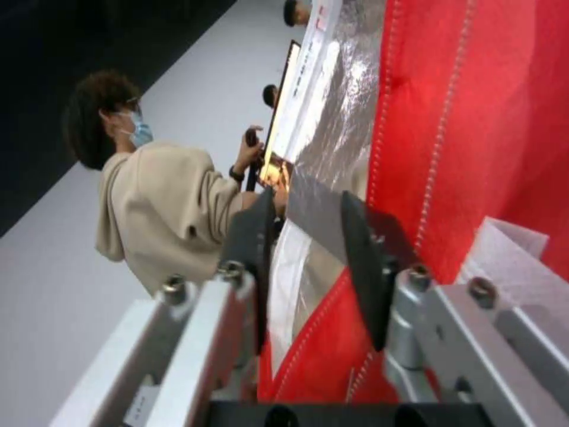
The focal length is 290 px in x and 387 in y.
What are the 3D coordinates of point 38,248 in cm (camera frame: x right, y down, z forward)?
(-240.7, 25.9, 278.2)

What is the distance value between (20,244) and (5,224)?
0.267 meters

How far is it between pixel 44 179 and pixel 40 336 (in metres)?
1.306

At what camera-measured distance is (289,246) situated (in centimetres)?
30.7

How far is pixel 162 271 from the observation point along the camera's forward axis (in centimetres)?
79.5

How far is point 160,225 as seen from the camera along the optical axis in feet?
2.479

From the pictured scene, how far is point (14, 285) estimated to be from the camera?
8.601ft

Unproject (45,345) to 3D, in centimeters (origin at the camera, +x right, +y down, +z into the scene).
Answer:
(-205.6, 85.1, 244.4)

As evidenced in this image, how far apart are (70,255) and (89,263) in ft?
0.664

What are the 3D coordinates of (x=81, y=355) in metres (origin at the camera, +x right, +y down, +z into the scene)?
(-1.739, 0.913, 2.439)

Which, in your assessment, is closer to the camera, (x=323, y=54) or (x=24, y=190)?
(x=323, y=54)

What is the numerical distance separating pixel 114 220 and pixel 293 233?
0.727 m

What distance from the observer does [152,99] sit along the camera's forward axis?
3.575m

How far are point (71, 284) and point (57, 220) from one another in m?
0.611

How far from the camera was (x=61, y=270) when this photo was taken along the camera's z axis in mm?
2721

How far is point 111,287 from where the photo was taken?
8.843 ft

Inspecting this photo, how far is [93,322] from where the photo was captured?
8.379 ft

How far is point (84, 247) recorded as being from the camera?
2.836m

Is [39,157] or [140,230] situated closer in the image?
[140,230]

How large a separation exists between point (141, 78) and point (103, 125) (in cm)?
316.7

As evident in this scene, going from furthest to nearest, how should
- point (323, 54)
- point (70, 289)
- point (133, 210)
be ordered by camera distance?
point (70, 289), point (133, 210), point (323, 54)

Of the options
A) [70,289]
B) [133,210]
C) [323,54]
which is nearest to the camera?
[323,54]
